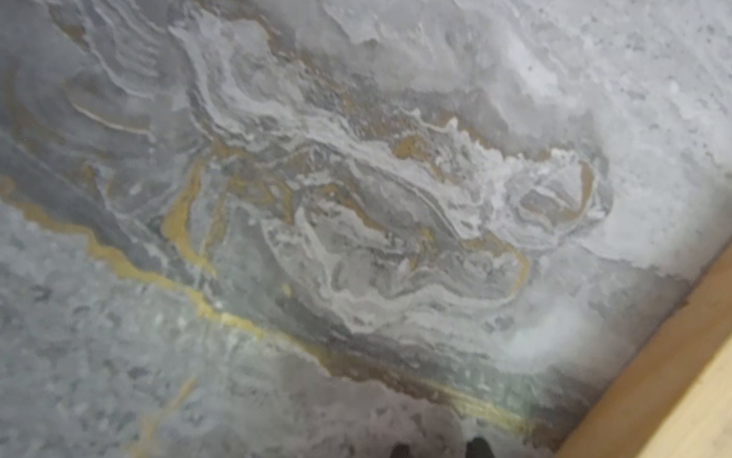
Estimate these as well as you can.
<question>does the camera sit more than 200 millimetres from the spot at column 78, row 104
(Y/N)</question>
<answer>N</answer>
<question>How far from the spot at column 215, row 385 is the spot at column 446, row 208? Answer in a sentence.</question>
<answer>The Euclidean distance from the spot at column 446, row 208 to the spot at column 215, row 385 measures 60 millimetres.</answer>
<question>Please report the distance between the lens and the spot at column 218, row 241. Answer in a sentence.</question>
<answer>In camera coordinates, the spot at column 218, row 241 has a depth of 98 millimetres.</answer>
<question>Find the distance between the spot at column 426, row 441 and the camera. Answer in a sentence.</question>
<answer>The camera is separated from the spot at column 426, row 441 by 100 millimetres.</answer>
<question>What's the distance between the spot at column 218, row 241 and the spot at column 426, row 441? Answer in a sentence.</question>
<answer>The segment joining the spot at column 218, row 241 and the spot at column 426, row 441 has a length of 62 millimetres.</answer>
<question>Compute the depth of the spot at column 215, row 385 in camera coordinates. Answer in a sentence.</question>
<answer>Along the camera's viewing axis, the spot at column 215, row 385 is 98 millimetres out.</answer>
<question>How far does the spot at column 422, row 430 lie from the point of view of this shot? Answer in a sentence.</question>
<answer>The estimated depth of the spot at column 422, row 430 from the camera is 100 millimetres.</answer>
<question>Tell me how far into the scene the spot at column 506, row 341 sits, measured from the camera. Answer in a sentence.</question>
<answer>Measured from the camera, the spot at column 506, row 341 is 101 millimetres away.</answer>
